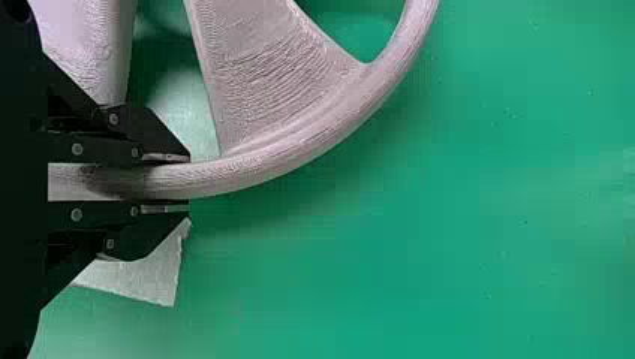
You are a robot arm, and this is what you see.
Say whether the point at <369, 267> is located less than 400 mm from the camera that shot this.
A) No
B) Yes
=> B
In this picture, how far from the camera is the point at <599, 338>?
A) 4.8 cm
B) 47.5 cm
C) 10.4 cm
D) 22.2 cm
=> D
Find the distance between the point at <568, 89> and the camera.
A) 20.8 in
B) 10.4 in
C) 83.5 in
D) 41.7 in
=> B
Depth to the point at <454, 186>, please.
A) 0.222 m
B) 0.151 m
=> A
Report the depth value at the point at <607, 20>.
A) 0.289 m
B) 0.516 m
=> A
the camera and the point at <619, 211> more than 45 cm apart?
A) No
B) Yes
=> A
